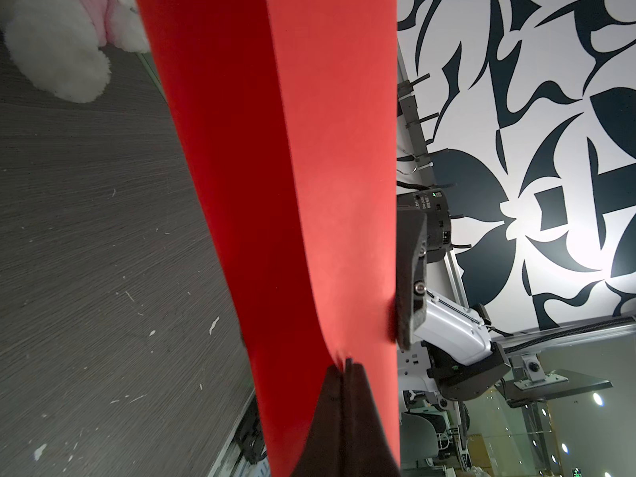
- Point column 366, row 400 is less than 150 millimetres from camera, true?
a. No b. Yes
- b. Yes
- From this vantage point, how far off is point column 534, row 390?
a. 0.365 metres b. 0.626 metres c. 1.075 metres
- b. 0.626 metres
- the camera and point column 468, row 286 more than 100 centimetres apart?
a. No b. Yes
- a. No
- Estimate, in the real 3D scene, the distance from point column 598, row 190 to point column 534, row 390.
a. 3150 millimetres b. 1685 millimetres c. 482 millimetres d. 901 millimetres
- c. 482 millimetres
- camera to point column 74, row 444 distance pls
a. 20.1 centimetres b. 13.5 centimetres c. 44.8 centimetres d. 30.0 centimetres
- d. 30.0 centimetres
